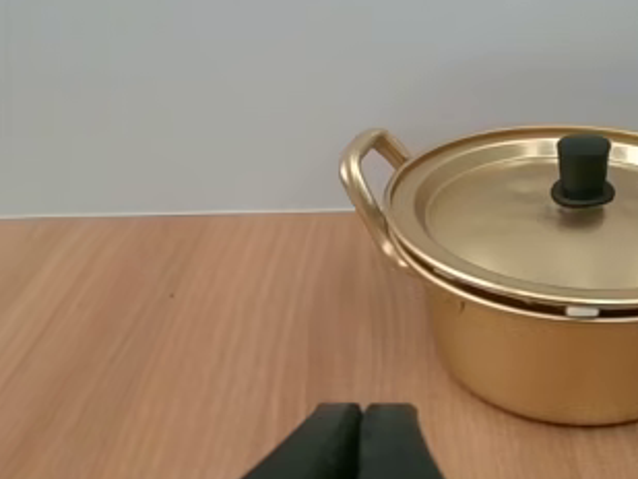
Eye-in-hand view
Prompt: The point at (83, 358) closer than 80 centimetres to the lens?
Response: Yes.

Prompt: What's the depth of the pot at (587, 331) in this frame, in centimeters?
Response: 28.1 centimetres.

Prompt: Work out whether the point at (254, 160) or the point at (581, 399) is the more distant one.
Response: The point at (254, 160).

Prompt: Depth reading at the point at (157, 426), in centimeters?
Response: 35.4 centimetres.

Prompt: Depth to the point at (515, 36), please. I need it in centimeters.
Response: 44.3 centimetres.

